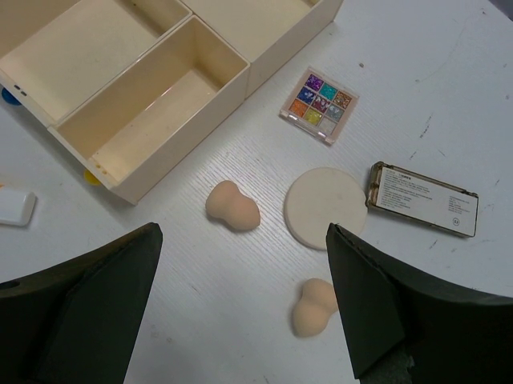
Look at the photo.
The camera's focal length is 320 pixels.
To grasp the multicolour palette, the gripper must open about three inches.
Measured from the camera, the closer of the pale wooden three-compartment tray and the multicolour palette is the pale wooden three-compartment tray.
